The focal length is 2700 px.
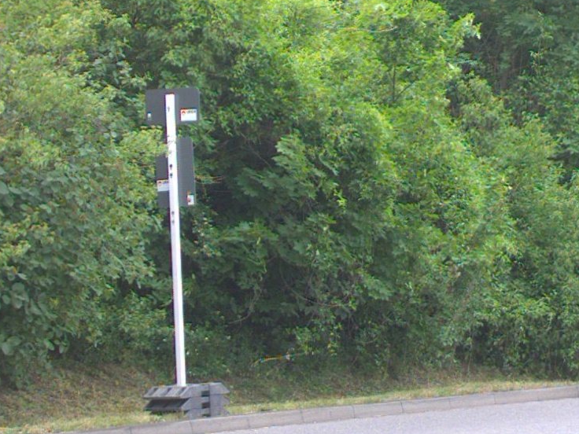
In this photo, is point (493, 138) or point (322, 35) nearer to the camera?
point (322, 35)

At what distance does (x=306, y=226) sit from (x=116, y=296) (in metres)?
5.39

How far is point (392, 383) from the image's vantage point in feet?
102

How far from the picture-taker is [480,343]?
3001 cm

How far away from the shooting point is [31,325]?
24.5 meters

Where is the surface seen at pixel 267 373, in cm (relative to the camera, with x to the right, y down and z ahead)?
(-24, 168, 2923)

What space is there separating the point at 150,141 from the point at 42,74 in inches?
117

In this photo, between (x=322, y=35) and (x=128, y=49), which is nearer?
(x=128, y=49)

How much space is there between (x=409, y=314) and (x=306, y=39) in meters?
3.30

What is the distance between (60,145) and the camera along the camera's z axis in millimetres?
23549

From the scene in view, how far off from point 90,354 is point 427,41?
5.85 m

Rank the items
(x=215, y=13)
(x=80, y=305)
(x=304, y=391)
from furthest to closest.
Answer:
(x=304, y=391) → (x=215, y=13) → (x=80, y=305)

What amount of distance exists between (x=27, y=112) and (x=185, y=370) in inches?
232

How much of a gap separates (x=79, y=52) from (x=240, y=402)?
3.63 meters

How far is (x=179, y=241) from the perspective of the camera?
1099 inches

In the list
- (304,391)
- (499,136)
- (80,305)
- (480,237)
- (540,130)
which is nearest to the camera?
(80,305)

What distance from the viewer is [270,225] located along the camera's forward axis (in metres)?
28.5

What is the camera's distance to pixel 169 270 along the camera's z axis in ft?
80.0

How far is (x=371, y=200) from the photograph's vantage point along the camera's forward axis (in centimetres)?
2878

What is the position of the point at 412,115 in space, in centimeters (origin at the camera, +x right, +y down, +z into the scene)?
(139, -115, 3050)

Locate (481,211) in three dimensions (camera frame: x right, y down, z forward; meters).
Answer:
(2.24, -0.07, 31.43)

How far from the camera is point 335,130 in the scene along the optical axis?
91.7 ft

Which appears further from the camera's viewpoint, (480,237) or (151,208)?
(480,237)
